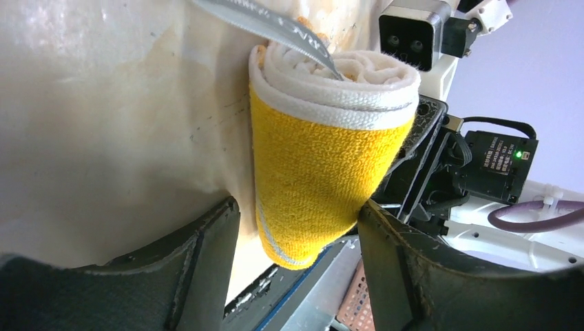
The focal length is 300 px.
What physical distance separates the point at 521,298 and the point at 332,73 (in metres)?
0.085

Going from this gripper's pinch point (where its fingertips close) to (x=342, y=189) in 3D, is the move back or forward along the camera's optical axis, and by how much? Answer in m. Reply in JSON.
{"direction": "back", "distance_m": 0.028}

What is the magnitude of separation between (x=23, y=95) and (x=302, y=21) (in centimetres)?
11.2

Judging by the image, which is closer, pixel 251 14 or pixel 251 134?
pixel 251 14

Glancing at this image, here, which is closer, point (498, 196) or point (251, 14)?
point (251, 14)

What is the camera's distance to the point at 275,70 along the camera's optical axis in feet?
0.334

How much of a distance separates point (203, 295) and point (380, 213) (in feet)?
0.235

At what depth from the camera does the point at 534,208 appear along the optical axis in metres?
0.281

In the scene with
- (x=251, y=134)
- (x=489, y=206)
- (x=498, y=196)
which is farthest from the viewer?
(x=489, y=206)

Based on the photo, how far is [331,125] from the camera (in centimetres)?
10.0

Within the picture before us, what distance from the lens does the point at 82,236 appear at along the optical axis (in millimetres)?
86

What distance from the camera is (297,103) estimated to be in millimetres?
98

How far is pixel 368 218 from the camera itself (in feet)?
0.408

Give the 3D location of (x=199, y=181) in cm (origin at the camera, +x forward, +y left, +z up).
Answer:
(12.2, 4.0, -0.6)

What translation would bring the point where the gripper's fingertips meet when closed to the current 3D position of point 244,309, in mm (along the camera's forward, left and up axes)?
(71, 39, -88)

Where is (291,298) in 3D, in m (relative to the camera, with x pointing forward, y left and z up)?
(0.318, 0.006, -0.142)

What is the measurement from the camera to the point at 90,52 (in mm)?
69

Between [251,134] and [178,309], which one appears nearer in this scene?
[178,309]

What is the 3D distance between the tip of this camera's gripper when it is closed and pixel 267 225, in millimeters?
20

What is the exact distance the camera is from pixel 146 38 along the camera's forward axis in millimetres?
79

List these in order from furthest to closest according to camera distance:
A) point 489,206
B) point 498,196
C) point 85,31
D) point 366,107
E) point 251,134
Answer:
1. point 489,206
2. point 498,196
3. point 251,134
4. point 366,107
5. point 85,31

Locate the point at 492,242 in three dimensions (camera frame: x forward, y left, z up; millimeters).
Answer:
(388, -257, -101)

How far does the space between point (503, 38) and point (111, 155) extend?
82.4 centimetres

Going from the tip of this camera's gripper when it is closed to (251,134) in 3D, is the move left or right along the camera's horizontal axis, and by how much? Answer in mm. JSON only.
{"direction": "left", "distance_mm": 22}

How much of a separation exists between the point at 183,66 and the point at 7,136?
47 mm

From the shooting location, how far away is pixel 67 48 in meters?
0.065

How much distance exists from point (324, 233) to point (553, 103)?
0.760m
